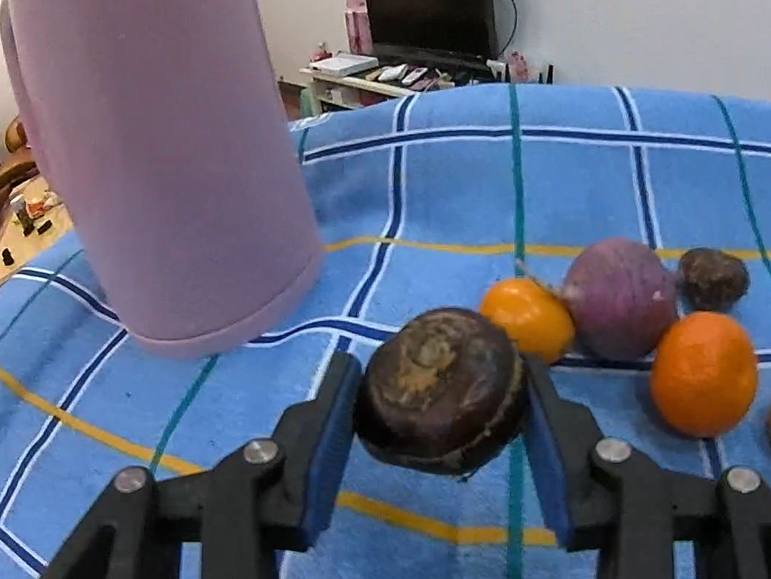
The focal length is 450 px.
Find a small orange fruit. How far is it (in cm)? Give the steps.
Location: (527, 318)
Endpoints: (496, 284), (568, 351)
Size in the image = sqrt((568 - 496)^2 + (351 - 284)^2) = 98 px
True size: about 4.0 cm
Distance = focal length * true size / size in the image = 450 * 4.0 / 98 = 18.4 cm
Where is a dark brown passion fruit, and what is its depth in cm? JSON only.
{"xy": [443, 394], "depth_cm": 9.6}
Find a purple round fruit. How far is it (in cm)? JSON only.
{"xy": [620, 298], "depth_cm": 15.9}
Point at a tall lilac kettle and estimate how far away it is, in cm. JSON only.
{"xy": [156, 118], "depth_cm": 14.9}
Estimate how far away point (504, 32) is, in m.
1.602
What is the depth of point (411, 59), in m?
1.867
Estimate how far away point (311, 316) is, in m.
0.215
